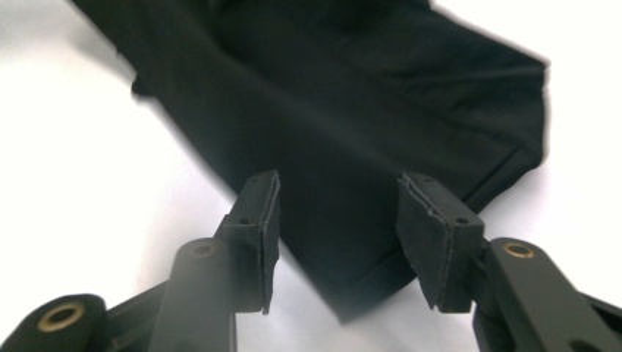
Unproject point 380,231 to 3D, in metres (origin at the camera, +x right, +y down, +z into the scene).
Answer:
(0.024, 0.019, 0.108)

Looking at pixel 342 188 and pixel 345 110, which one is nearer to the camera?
pixel 342 188

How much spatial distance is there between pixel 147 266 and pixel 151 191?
37 mm

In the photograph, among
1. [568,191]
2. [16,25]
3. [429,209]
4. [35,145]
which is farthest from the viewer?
[16,25]

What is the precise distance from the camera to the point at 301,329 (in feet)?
0.37

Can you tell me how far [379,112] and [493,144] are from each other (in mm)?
53

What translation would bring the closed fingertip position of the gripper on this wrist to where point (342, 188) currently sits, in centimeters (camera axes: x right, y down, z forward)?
(0.4, -0.2, 1.1)

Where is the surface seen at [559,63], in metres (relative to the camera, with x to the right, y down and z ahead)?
(0.142, -0.064, 0.180)

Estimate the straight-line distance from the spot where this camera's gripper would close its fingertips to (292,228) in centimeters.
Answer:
2.0

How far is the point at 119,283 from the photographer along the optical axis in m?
0.13

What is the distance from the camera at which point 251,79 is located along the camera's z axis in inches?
6.49

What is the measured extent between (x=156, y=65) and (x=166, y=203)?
0.09 metres

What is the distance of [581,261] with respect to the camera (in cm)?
11.8

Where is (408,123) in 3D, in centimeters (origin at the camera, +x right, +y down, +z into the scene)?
(4.7, -2.5, 15.3)

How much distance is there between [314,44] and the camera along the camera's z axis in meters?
0.18

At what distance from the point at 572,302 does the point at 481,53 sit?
15.7 centimetres

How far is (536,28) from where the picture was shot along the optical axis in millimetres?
200

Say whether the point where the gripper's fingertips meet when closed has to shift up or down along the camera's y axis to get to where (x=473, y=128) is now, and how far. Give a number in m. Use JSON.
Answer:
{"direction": "up", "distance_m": 0.028}

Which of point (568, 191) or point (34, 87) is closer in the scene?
point (568, 191)

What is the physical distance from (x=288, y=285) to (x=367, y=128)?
82 mm

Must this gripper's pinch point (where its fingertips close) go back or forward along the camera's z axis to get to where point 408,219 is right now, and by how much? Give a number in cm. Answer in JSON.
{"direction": "back", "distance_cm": 2.5}

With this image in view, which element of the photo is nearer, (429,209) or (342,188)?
(429,209)

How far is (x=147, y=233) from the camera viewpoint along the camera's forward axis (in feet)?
0.45

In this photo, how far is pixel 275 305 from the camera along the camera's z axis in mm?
118

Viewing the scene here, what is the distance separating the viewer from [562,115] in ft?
0.52

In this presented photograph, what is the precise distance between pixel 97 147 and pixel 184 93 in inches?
2.14

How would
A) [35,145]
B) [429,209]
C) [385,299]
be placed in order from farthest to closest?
[35,145] → [385,299] → [429,209]
